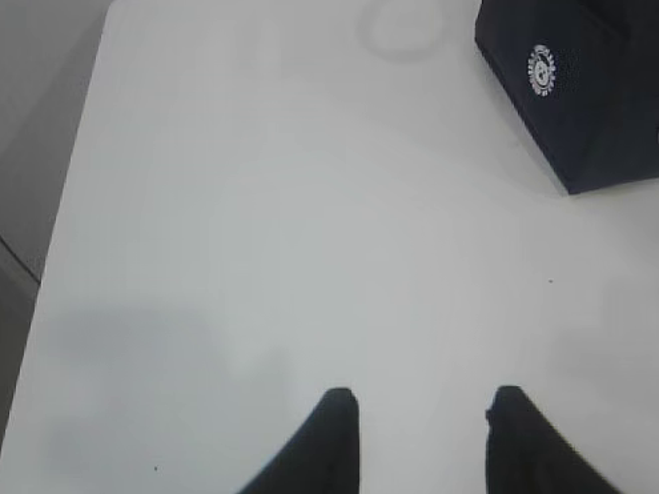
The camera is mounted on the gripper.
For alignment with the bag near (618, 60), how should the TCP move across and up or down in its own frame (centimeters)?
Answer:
Shift 10.6 centimeters right and 5.0 centimeters up.
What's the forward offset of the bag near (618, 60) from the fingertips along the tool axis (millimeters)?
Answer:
About 268 millimeters, forward only.
